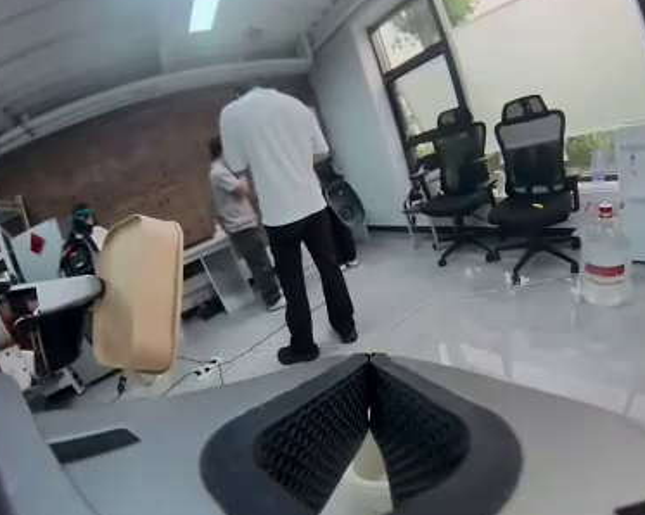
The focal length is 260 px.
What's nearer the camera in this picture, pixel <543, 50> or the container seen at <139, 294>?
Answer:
container seen at <139, 294>
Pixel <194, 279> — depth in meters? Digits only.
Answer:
2.7
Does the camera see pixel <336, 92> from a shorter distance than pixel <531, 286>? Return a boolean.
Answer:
false
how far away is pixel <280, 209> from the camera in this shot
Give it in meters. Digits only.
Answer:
1.3
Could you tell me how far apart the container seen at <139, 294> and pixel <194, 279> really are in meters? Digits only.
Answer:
2.8
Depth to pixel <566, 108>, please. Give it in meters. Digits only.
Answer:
1.2
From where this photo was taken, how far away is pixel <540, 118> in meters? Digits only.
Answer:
1.2
